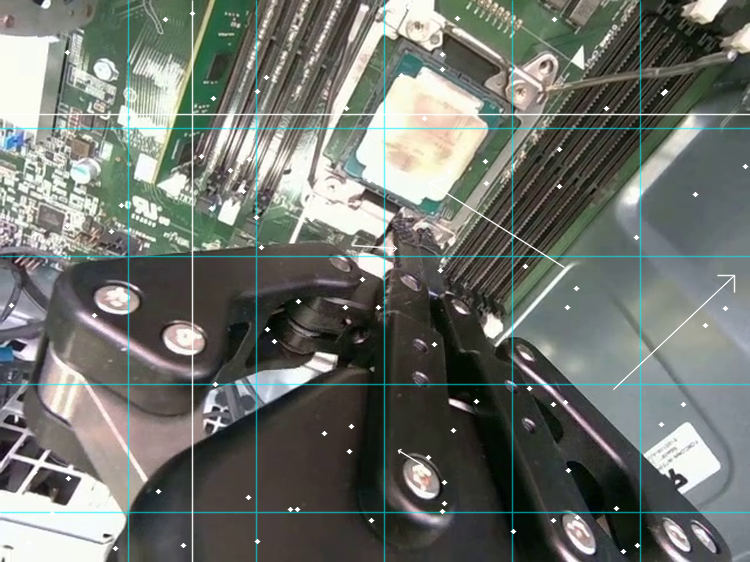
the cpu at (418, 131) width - 4.4cm
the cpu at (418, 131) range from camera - 18.4cm
